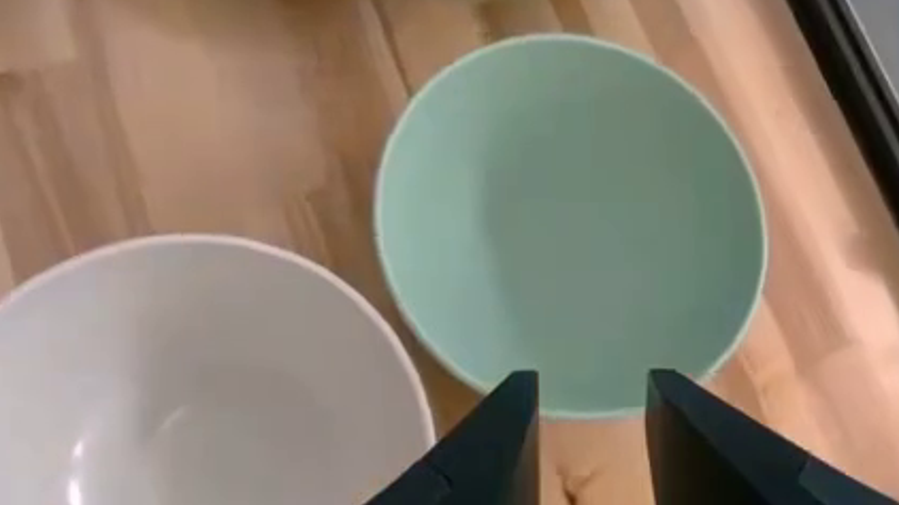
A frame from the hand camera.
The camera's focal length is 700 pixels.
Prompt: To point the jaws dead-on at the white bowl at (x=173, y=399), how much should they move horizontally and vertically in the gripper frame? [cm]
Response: left 14.9 cm; down 8.0 cm

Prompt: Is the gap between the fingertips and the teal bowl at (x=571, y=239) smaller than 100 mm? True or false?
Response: false

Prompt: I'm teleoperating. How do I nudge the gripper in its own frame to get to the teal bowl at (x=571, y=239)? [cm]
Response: right 0.7 cm; down 4.2 cm; forward 22.1 cm

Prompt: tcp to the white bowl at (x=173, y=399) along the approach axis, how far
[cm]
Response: 13.7 cm

